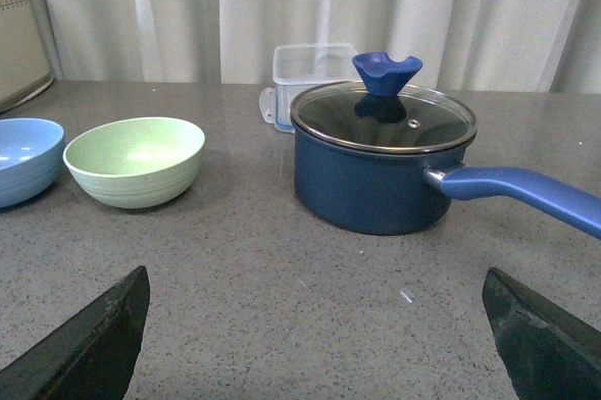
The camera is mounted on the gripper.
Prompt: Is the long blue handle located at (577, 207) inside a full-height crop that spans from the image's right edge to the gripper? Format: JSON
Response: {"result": "yes"}

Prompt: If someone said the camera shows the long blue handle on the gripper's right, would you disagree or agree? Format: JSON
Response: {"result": "agree"}

